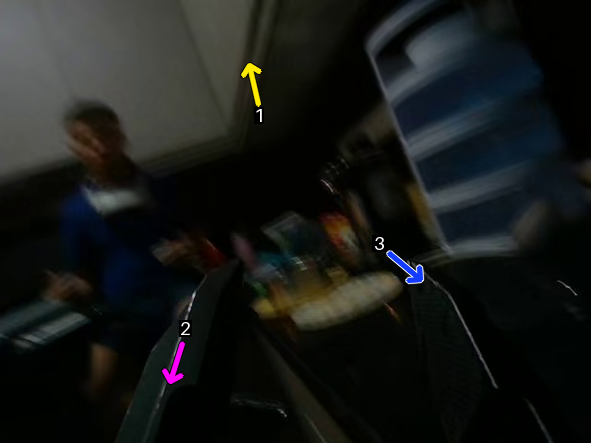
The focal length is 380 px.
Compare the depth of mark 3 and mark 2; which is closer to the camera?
Mark 2.
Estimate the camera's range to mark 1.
0.965 m.
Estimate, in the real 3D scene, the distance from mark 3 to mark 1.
0.964 m.
